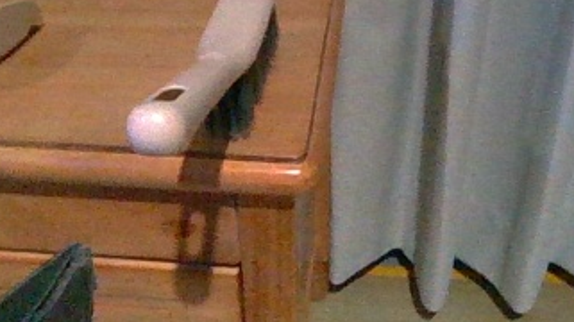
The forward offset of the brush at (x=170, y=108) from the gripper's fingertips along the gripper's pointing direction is 19 cm.
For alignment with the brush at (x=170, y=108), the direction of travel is left.
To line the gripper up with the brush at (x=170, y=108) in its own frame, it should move 7 cm left and 8 cm down.
